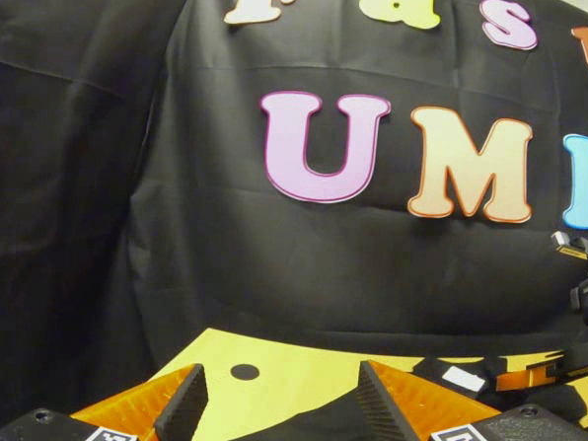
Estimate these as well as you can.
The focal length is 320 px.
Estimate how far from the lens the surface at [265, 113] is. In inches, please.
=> Approximately 28.3 in
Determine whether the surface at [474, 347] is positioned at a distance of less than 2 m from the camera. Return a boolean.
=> True
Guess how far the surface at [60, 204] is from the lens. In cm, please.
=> Approximately 49.1 cm
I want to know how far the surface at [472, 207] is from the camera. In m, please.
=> Approximately 0.666 m
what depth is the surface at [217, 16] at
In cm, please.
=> Approximately 69.2 cm
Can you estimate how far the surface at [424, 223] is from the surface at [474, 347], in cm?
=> Approximately 44.1 cm
